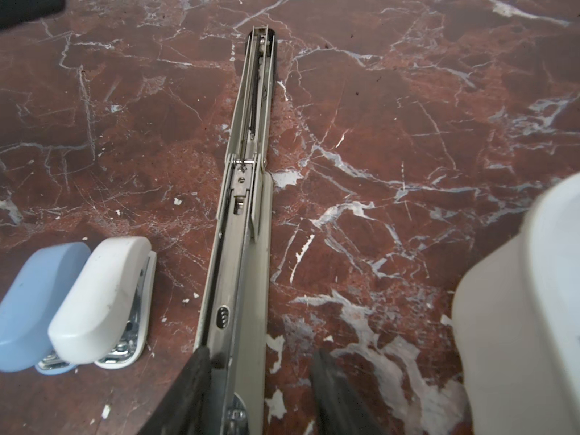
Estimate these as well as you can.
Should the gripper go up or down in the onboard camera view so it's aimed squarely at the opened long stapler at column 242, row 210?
Up.
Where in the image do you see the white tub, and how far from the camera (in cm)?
column 540, row 302, 6.7 centimetres
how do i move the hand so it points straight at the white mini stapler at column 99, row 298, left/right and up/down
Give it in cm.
Left: 6.9 centimetres; up: 0.9 centimetres.
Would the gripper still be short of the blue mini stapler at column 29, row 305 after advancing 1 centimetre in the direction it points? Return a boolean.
True
